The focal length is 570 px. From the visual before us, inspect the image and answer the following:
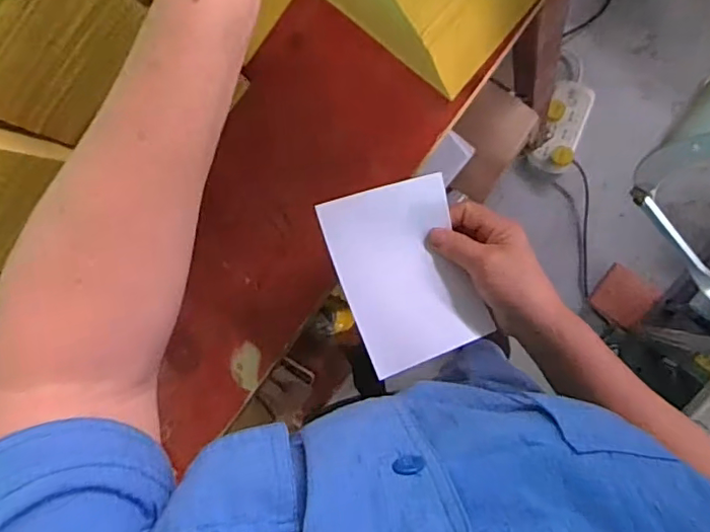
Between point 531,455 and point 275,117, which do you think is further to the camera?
point 275,117

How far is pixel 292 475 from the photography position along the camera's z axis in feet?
0.877

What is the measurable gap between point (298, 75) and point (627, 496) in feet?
1.447

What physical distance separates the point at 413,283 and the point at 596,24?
120.6 cm

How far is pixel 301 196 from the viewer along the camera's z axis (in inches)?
21.42

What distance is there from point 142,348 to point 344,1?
361mm

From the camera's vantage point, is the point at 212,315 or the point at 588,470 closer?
the point at 588,470

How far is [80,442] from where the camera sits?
0.890ft

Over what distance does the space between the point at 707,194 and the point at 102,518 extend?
4.647ft

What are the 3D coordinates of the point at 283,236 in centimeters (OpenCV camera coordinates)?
(-6.6, -2.8, 55.0)

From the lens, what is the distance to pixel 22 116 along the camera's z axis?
1.404 feet

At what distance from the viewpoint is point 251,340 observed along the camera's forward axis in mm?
557

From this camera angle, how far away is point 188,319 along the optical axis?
0.578 m

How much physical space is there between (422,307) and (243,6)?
0.274 m

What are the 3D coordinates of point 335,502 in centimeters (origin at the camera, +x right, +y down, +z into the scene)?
(-0.8, 10.4, 25.2)

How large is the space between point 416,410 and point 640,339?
887mm

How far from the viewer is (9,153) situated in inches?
16.34

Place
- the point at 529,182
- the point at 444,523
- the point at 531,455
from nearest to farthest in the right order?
the point at 444,523 → the point at 531,455 → the point at 529,182

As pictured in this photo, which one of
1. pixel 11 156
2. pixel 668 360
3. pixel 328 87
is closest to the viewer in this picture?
pixel 11 156

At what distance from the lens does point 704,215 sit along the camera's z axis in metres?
1.282

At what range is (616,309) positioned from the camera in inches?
43.40

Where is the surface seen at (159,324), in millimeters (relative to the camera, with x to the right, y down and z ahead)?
(-104, 32, 319)

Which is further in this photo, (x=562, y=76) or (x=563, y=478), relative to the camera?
(x=562, y=76)
